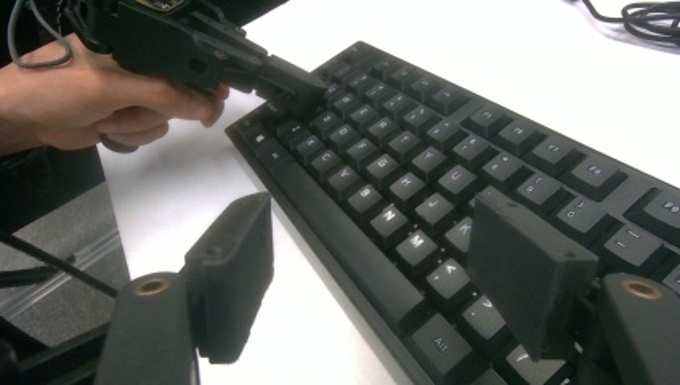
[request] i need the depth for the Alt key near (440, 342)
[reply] Around 12.3 centimeters.
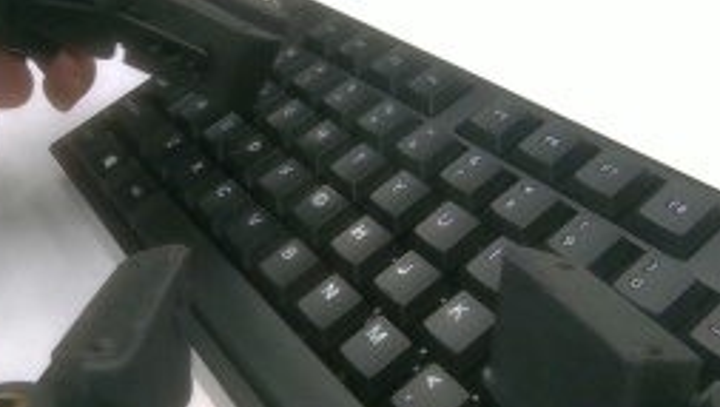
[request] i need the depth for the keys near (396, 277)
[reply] Around 16.2 centimeters.
